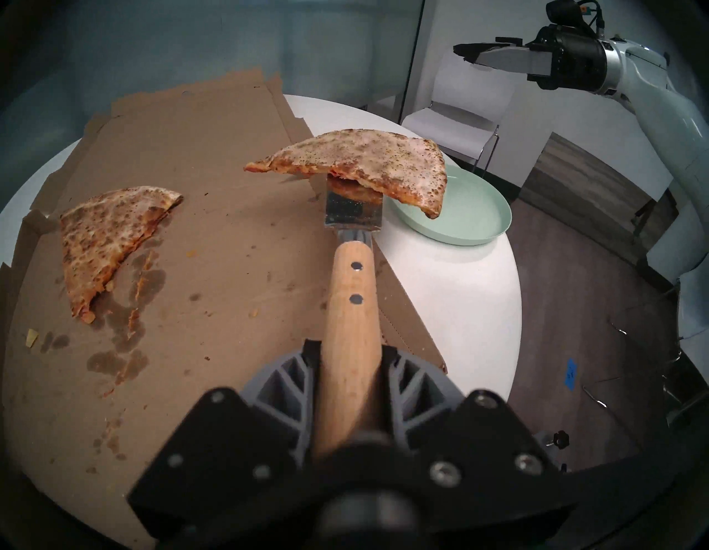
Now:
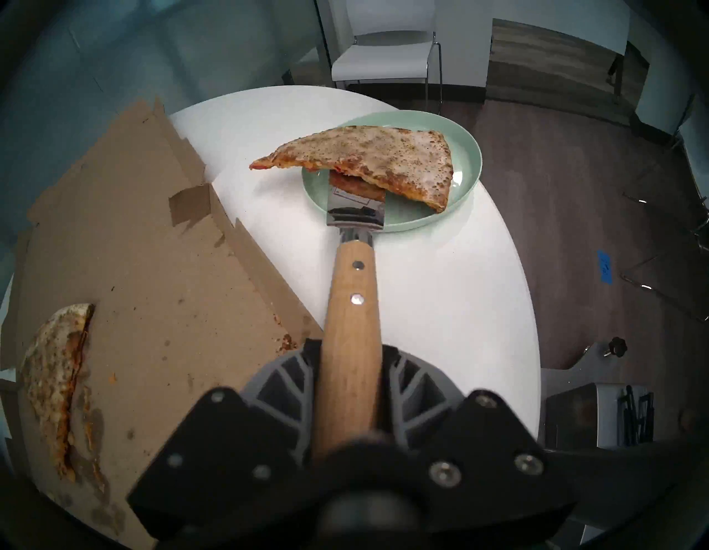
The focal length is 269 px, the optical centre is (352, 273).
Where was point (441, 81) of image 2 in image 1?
[486, 168]
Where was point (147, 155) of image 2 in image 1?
[256, 114]
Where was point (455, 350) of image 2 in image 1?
[468, 324]
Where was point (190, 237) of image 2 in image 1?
[288, 186]
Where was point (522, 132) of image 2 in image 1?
[538, 237]
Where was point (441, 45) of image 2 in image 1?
[499, 138]
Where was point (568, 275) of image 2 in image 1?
[537, 369]
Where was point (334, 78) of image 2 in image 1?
hidden
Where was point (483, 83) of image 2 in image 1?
[520, 184]
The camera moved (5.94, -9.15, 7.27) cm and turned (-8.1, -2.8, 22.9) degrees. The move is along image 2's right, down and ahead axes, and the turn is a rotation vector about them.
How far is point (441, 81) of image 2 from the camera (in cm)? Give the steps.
In image 1: (486, 168)
Lens distortion: too large to triangulate
Depth ≈ 150.3 cm
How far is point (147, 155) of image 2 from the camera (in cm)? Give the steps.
In image 1: (256, 114)
Lens distortion: too large to triangulate
Depth ≈ 41.8 cm
